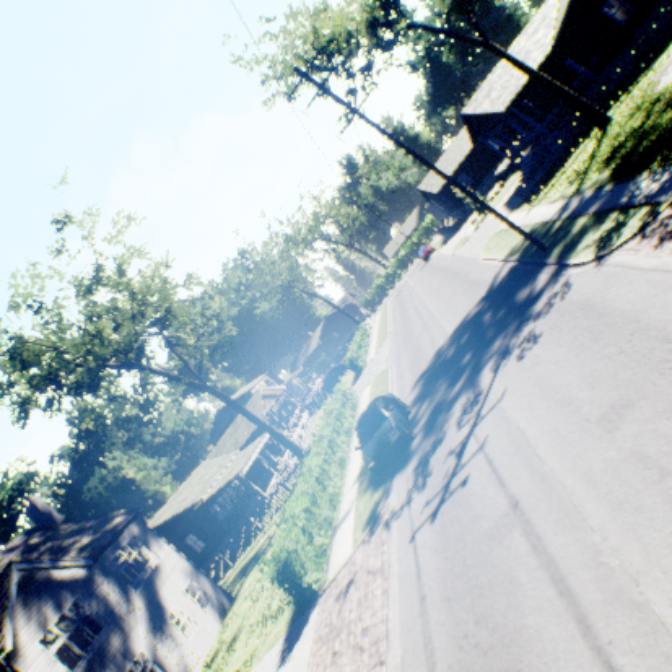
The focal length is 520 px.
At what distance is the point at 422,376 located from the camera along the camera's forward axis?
2480cm

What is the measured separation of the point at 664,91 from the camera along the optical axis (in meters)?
21.8

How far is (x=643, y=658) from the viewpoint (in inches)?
237

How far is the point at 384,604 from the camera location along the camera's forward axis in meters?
12.0

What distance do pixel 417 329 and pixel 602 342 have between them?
24.2 m

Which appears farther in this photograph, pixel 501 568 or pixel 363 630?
pixel 363 630

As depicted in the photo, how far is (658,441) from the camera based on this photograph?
818 centimetres

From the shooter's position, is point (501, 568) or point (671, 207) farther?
point (671, 207)

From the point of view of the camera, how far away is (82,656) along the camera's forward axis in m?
20.0

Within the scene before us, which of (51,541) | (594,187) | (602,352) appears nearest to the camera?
(602,352)

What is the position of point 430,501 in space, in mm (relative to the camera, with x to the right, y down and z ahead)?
(2332, 4243, 13796)

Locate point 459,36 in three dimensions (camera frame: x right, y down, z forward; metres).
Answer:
(6.36, -15.85, 28.11)

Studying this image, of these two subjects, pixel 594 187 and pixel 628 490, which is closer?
pixel 628 490

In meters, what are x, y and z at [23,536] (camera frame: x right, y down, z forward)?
(-17.53, 11.18, 27.54)

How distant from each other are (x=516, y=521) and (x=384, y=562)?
192 inches

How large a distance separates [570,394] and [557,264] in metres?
8.21

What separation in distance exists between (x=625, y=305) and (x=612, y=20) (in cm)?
2921

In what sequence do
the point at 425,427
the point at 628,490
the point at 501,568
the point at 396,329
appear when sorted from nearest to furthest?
the point at 628,490 → the point at 501,568 → the point at 425,427 → the point at 396,329

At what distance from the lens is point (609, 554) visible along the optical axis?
7.46 m

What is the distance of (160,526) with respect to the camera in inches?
1608

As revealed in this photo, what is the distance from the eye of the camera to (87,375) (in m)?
27.2

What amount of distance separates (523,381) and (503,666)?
7661 mm

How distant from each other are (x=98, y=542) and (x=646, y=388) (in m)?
24.7
